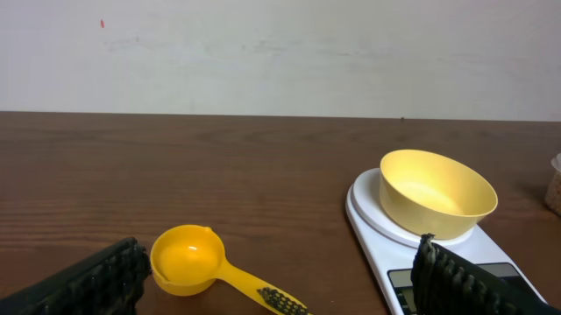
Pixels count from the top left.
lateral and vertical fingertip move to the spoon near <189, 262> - Left: 89 mm, down: 140 mm
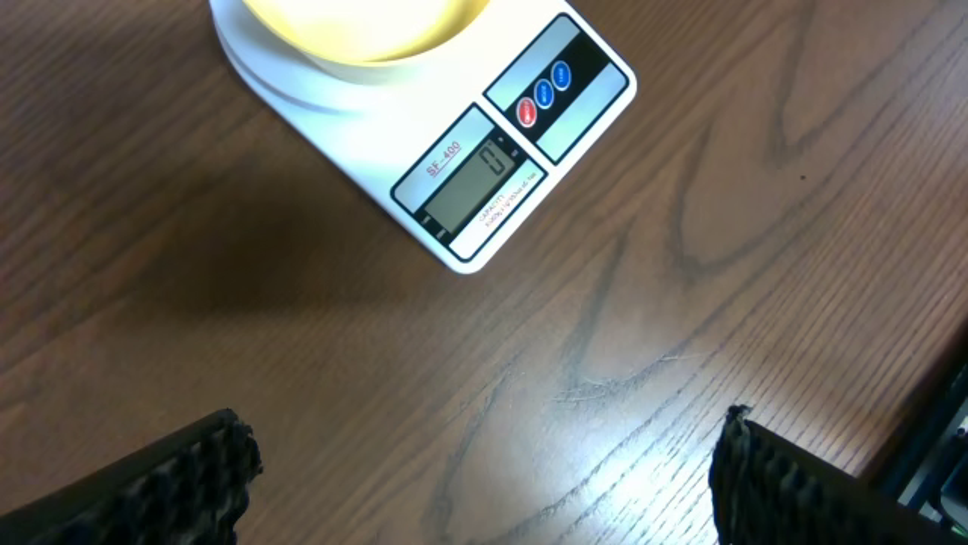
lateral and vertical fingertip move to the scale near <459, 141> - Left: 15 mm, up: 20 mm
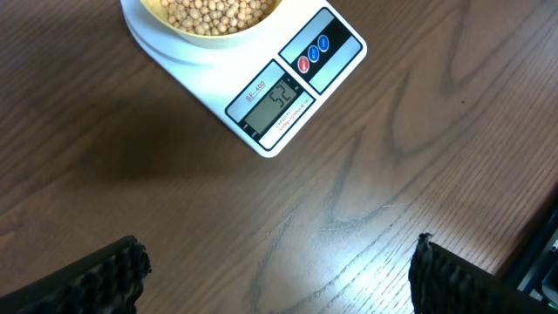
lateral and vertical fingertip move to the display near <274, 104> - Left: 6 mm, up: 1 mm
